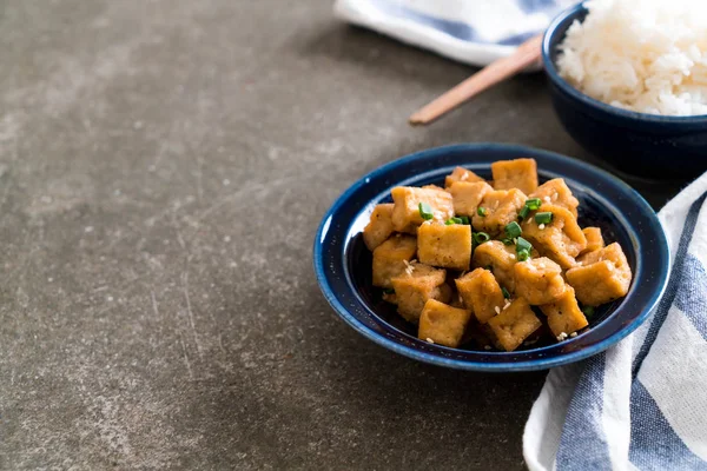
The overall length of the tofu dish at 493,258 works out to 14 cm.
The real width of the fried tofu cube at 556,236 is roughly 3 cm.
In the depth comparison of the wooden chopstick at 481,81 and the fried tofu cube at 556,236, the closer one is the fried tofu cube.
